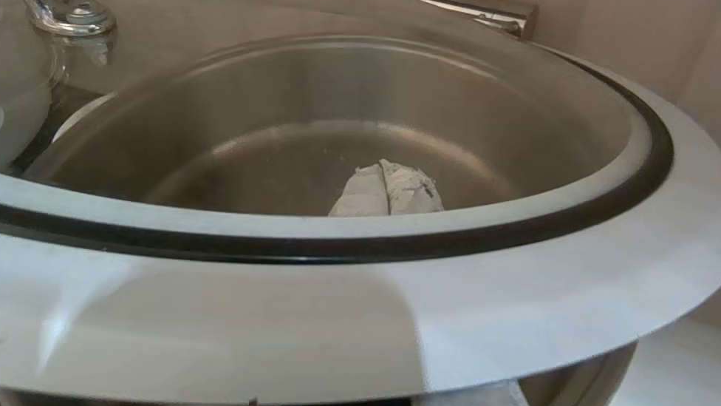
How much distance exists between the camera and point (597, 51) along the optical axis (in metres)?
0.34

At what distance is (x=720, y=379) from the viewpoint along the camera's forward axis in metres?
0.18

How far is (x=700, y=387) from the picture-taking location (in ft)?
0.59

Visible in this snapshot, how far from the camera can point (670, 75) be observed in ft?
1.06

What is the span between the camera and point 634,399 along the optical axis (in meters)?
0.18

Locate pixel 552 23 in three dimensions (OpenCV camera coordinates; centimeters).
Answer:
(13.4, -12.6, 33.9)

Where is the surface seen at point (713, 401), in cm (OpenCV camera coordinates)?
(13.0, 7.4, 17.8)

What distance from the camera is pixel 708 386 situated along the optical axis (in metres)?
0.18

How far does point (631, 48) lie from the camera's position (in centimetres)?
32.3

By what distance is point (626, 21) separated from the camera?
0.31m

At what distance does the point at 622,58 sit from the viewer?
0.33 m
